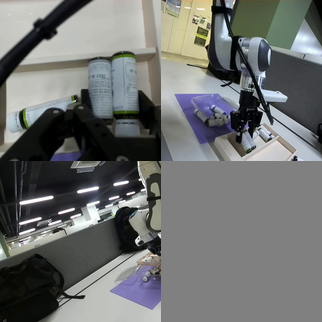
**So is the loose bottle at pixel (35, 112) further from the camera than 40 cm, would you say?**
No

**Calculate the distance from the grey-white-labelled bottle at pixel (99, 87) to the green-banded bottle at pixel (125, 83). Answer in centimeters. Just the number.**
2.5

**Please estimate how far point (143, 44) lies from the loose bottle at pixel (35, 112). Answer in centimeters. Just the number.**
14.6

**Which one is more distant from the lens: point (126, 134) or point (31, 82)?**
point (31, 82)

**closer one? point (1, 38) / the grey-white-labelled bottle at pixel (99, 87)**
grey-white-labelled bottle at pixel (99, 87)

**Determine whether the green-banded bottle at pixel (125, 83) is positioned at a distance of less than 6 cm from the camera.**
No

